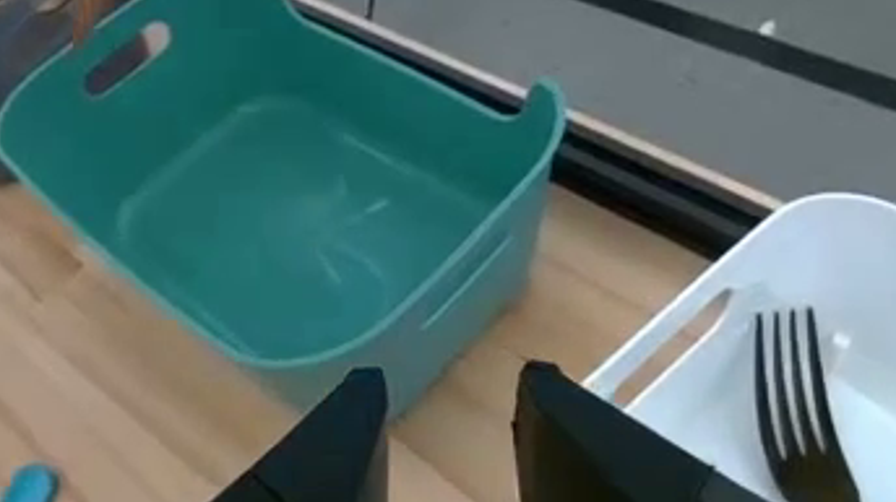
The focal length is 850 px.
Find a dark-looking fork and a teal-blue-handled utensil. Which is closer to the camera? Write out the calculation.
Dark-looking fork: pixel (798, 440), depth ≈ 26.5 cm
Teal-blue-handled utensil: pixel (35, 482), depth ≈ 32.3 cm
Depths: 26.5 < 32.3
Closer to the camera: dark-looking fork
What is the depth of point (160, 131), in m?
0.40
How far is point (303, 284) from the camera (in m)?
0.35
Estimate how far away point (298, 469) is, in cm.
7.6
